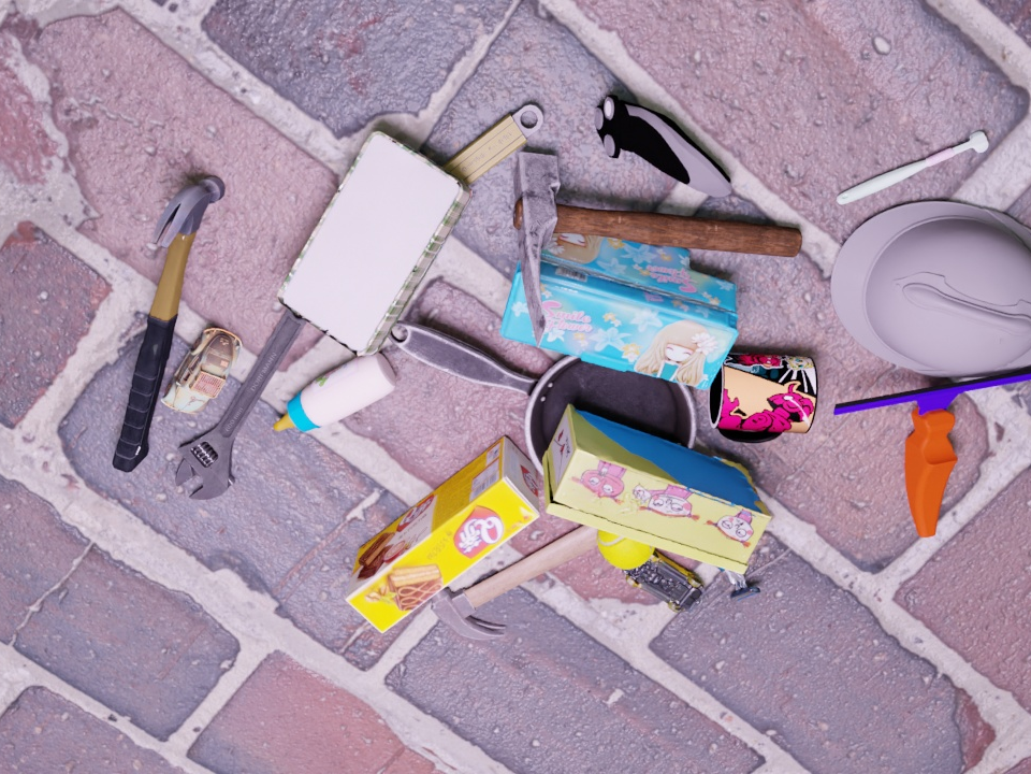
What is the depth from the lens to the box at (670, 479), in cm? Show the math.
Opposite edges: (544, 454), (765, 531)
Physical span across the view ≈ 24.3 cm
Apparent span = √((765 - 544)² + (531 - 454)²) = 234 px
Focal length ≈ 990 px
Distance from the camera = focal length × physical span / apparent span = 990 × 24.3 / 234 = 102.8 cm
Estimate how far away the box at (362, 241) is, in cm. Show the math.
Opposite edges: (424, 156), (322, 331)
Physical span across the view ≈ 20.3 cm
Apparent span = √((424 - 322)² + (331 - 156)²) = 203 px
Distance from the camera = focal length × physical span / apparent span = 990 × 20.3 / 203 = 99.0 cm
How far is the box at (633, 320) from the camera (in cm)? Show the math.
Opposite edges: (512, 277), (737, 329)
Physical span across the view ≈ 23.9 cm
Apparent span = √((737 - 512)² + (329 - 277)²) = 231 px
Distance from the camera = focal length × physical span / apparent span = 990 × 23.9 / 231 = 102.4 cm
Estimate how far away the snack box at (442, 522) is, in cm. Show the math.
Opposite edges: (353, 607), (533, 466)
Physical span across the view ≈ 25.4 cm
Apparent span = √((533 - 353)² + (607 - 466)²) = 229 px
Distance from the camera = focal length × physical span / apparent span = 990 × 25.4 / 229 = 109.8 cm
